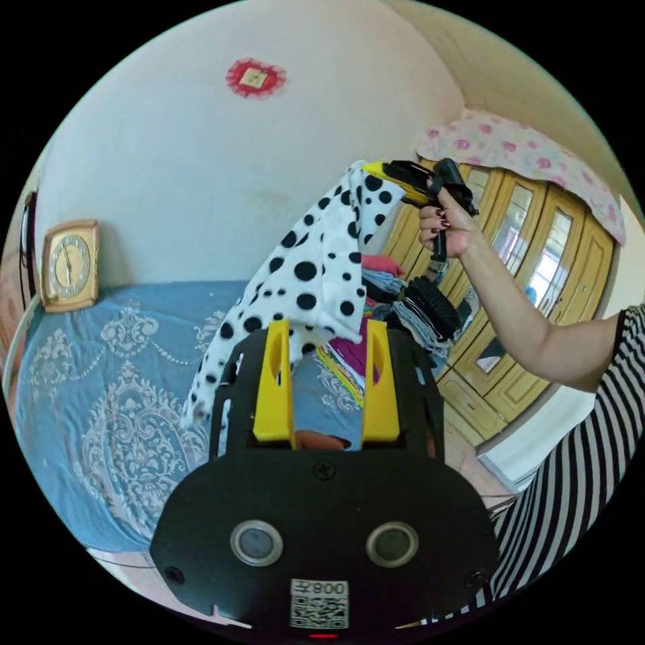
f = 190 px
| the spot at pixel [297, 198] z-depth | 110.1 cm |
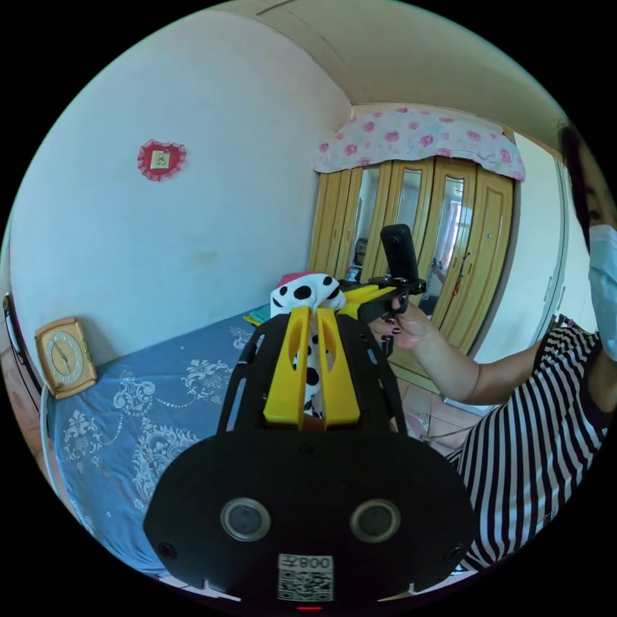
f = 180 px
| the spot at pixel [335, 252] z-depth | 204.7 cm |
